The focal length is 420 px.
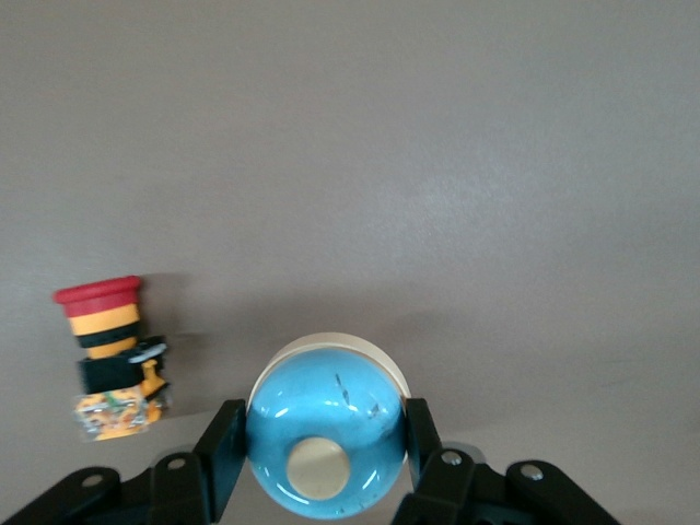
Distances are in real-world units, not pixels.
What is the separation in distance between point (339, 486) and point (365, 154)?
157 millimetres

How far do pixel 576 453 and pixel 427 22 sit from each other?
240mm

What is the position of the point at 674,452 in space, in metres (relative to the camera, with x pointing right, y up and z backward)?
(0.167, -0.098, -0.218)

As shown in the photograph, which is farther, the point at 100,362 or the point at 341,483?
the point at 100,362

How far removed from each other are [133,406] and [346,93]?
0.190 meters

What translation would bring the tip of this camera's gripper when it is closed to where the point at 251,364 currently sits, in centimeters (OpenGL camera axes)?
(-4.4, 0.6, -6.4)

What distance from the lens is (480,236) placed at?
0.725 ft

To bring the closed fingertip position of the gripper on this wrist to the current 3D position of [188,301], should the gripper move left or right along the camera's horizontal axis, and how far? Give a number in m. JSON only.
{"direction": "left", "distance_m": 0.078}

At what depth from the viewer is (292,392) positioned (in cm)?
14.2

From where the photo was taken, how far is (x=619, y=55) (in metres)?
0.216

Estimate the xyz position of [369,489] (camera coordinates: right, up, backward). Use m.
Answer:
(0.006, -0.075, -0.141)

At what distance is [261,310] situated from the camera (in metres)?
0.227

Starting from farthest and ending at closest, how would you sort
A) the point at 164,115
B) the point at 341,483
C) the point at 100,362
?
the point at 164,115 > the point at 100,362 > the point at 341,483

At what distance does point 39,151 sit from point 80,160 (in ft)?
0.077

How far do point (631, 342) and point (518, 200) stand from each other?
0.095m

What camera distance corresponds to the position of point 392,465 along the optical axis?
0.144 metres

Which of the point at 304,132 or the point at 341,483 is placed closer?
the point at 341,483

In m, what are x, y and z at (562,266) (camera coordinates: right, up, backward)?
(0.109, -0.001, -0.219)

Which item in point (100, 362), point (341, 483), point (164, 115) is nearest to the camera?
point (341, 483)

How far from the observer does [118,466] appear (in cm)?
23.2

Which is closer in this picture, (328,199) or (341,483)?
(341,483)

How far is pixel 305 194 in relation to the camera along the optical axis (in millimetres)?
225

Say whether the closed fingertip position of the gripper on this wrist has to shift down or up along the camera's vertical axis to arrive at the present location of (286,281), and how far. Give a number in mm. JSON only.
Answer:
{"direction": "up", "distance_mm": 50}

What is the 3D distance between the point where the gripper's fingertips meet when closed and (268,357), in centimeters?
7.3

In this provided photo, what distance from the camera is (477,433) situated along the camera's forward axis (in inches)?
8.77

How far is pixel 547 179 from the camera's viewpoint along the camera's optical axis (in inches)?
8.61

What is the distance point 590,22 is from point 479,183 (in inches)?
3.93
